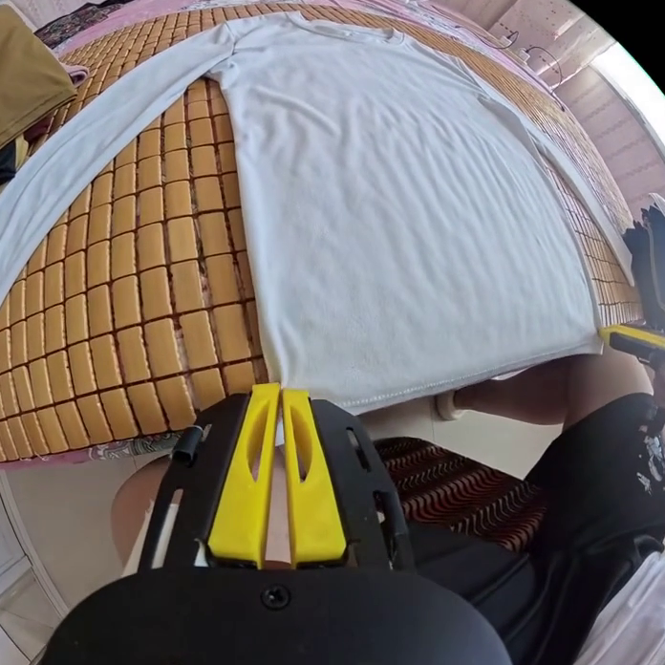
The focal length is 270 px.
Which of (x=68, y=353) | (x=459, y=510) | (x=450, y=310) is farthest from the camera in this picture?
(x=459, y=510)

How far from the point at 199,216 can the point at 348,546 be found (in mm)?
239

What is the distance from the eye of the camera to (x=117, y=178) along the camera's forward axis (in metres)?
0.185

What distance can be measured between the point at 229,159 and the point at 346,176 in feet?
0.356

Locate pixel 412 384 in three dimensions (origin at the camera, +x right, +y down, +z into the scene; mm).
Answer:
(67, 41, 219)

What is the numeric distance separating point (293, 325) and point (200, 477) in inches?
5.66

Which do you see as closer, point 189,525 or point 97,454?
point 189,525

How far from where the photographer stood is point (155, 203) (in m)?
0.190

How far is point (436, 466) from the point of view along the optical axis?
1.636 ft

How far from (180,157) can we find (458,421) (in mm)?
1095

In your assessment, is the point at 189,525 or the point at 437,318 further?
the point at 437,318

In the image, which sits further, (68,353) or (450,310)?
(450,310)

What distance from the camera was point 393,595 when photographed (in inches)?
1.51

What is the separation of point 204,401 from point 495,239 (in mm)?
337

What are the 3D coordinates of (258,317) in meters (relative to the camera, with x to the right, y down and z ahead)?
(-0.053, -0.012, 0.190)

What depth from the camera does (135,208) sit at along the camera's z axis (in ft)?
0.608

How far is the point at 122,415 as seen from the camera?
157 mm

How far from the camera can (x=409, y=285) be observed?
0.767 feet

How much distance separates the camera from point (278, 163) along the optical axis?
22.8 cm

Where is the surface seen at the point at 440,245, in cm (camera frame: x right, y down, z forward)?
(10.6, -8.7, 25.3)

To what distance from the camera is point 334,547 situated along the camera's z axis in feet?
0.173

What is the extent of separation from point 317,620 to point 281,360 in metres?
0.166

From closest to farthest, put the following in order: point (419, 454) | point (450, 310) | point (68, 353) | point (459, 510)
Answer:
point (68, 353) < point (450, 310) < point (459, 510) < point (419, 454)
